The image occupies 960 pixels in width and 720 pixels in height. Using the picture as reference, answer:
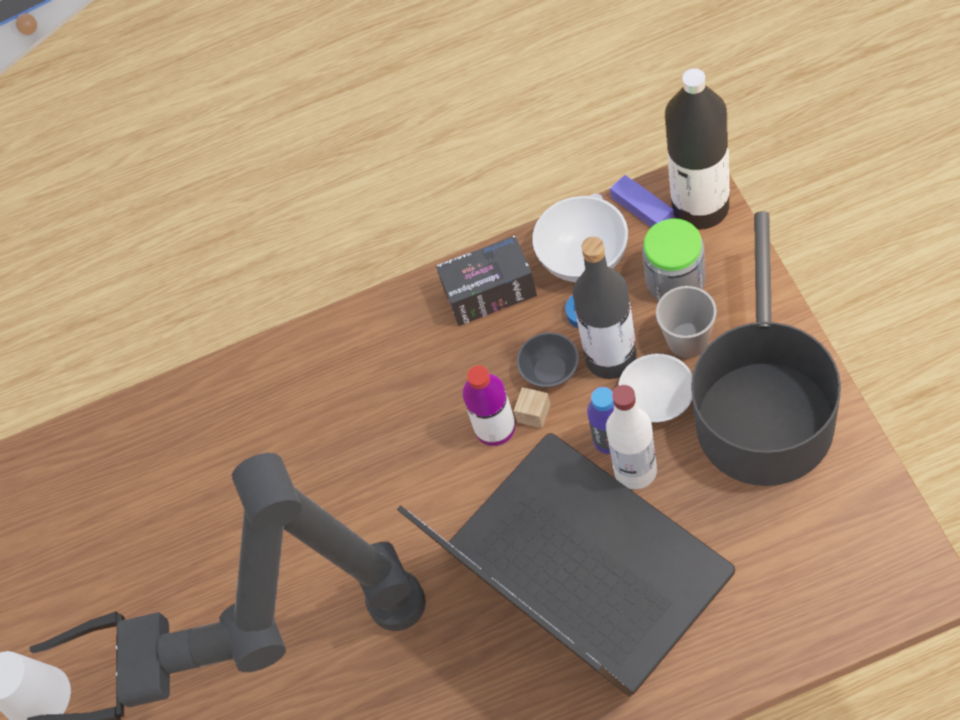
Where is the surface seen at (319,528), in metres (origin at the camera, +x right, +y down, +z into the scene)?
(-0.190, 0.199, 1.851)

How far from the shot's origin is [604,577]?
212.8 cm

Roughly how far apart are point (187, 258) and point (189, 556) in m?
1.137

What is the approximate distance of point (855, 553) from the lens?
2.103 m

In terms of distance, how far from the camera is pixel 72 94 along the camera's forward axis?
3527mm

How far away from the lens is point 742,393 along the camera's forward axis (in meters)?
2.239

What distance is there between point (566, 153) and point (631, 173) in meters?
0.147

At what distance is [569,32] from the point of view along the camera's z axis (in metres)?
3.393

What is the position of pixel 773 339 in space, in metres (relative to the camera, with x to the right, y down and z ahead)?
(0.412, -0.029, 2.194)

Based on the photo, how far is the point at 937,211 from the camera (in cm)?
303.8

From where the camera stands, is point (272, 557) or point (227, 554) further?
point (227, 554)

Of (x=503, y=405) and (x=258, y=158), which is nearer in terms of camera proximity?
(x=503, y=405)

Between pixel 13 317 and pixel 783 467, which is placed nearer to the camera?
pixel 783 467

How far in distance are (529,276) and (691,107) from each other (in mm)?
352

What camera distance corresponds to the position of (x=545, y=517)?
2.183m

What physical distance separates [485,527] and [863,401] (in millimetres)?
562

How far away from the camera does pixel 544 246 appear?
2.384 meters

